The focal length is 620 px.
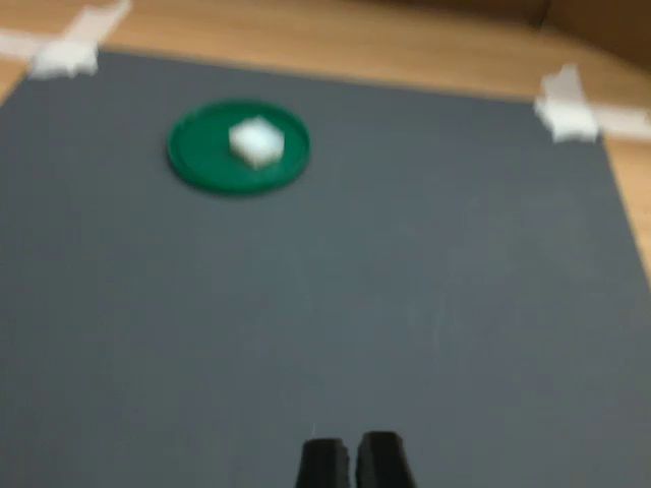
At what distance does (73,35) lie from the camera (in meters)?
0.47

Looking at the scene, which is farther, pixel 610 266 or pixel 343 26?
pixel 343 26

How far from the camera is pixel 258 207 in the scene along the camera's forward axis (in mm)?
350

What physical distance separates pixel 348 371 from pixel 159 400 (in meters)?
0.08

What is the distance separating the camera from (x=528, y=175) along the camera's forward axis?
1.271ft

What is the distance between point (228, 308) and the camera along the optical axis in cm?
30.0

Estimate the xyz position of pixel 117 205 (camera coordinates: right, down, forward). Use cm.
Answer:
(-11.6, -2.2, 34.3)

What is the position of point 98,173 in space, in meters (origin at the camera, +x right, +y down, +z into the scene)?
(-0.132, -0.042, 0.359)

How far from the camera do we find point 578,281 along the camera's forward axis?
32.9cm

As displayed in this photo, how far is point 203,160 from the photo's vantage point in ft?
1.21

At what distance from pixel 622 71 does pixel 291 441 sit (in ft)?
1.31

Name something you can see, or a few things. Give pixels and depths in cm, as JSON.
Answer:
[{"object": "green lid", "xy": [199, 164], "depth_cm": 36.7}, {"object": "white terminal", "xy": [254, 141], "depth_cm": 37.2}]

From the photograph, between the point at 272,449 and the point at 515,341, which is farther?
the point at 515,341

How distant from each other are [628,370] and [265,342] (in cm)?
17.0

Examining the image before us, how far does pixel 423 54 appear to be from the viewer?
1.582 feet

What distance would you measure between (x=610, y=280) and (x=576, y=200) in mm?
62

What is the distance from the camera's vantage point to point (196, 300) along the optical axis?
0.30m

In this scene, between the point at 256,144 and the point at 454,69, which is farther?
the point at 454,69
